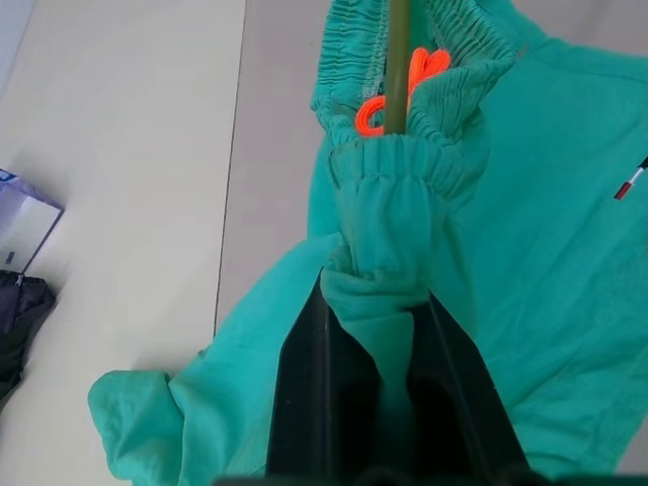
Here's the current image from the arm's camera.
(1) What's the length of the vector from the orange drawstring near (418, 67) to the spot at pixel (642, 372)? No need to be exact.
Solution: Straight line: 7 inches.
(2) If I drew a straight line from the spot at pixel (564, 111) to the spot at pixel (60, 471), how long would it be? No need to be exact.
Solution: 17 inches
(3) depth from camera for the orange drawstring near (418, 67)
No need to be exact.
Solution: The camera is 4 inches from the orange drawstring near (418, 67).
(4) From where this photo was taken, how far away is the spot at pixel (349, 75)? No need to be exact.
Solution: Roughly 5 inches from the viewpoint.
